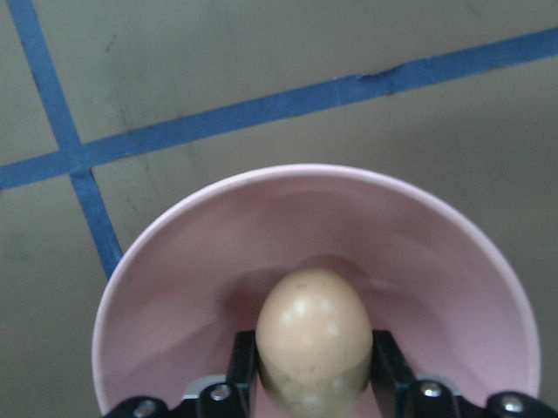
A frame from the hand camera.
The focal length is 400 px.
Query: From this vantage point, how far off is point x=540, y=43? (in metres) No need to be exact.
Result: Looks like 0.15 metres.
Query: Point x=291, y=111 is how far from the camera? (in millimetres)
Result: Estimated at 158 millimetres.
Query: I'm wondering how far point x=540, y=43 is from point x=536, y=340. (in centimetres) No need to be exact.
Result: About 11 centimetres, straight-line.
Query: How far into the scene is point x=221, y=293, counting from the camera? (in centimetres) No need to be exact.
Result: Depth: 17 centimetres.
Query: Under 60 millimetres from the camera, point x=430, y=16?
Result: Nope.
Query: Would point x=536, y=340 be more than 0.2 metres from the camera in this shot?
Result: Nope.
